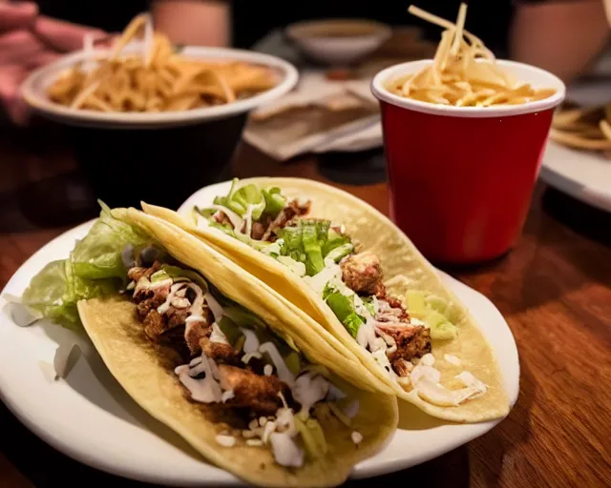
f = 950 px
The distance between the lens and the black bowl at pixel <155, 135> is 44.0 centimetres.
The red plastic cup measures 8.9 centimetres across.
Between the red plastic cup at pixel <463, 167> and the black bowl at pixel <155, 135>, the distance is 14.4 centimetres.
